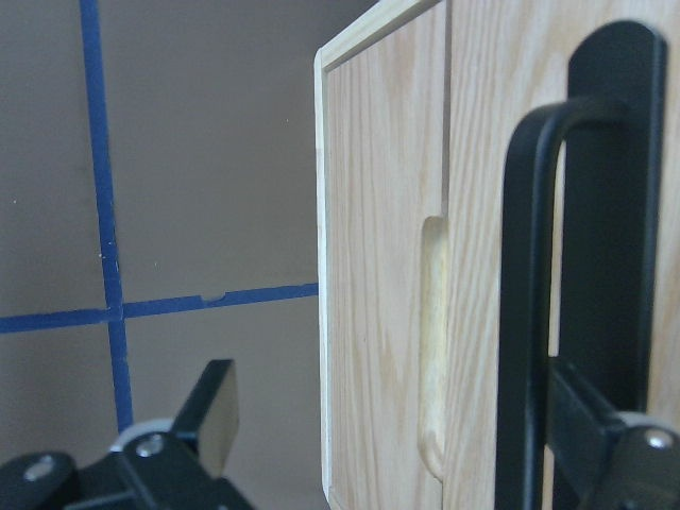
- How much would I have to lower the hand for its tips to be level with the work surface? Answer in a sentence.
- I'd estimate 19.7 centimetres.
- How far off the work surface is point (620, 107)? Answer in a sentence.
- Its height is 23.8 centimetres.
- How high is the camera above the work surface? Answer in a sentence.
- The camera is at 33.4 centimetres.
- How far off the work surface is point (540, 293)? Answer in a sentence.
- It's 23.7 centimetres up.
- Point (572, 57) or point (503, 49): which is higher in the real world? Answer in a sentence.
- It's point (572, 57).
